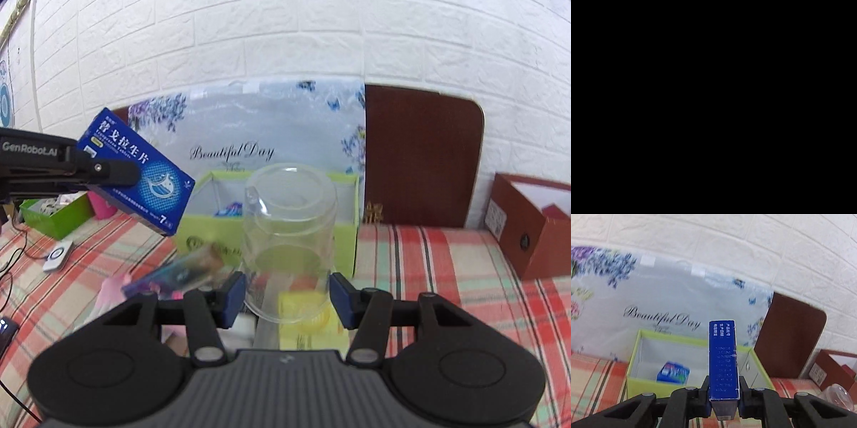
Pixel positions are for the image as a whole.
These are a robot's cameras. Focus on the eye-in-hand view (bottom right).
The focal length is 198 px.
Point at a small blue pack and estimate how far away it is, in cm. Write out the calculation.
Position in the image: (673, 371)
Edges: (659, 371), (689, 375)
Size in pixels = √((689 - 659)² + (375 - 371)²) = 30 px
True size ≈ 6.0 cm
Distance = focal length · true size / size in pixels = 198 · 6.0 / 30 = 39.6 cm
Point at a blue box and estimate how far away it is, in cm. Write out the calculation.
Position in the image: (723, 362)
Edges: (708, 370), (738, 370)
Size in pixels = 738 - 708 = 30 px
True size ≈ 1.7 cm
Distance = focal length · true size / size in pixels = 198 · 1.7 / 30 = 11.2 cm
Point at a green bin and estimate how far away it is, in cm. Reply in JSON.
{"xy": [653, 383], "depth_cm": 29.6}
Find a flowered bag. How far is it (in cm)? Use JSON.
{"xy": [664, 301], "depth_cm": 40.2}
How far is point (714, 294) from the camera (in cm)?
42.2
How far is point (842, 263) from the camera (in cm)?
48.9
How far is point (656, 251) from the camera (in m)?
0.371
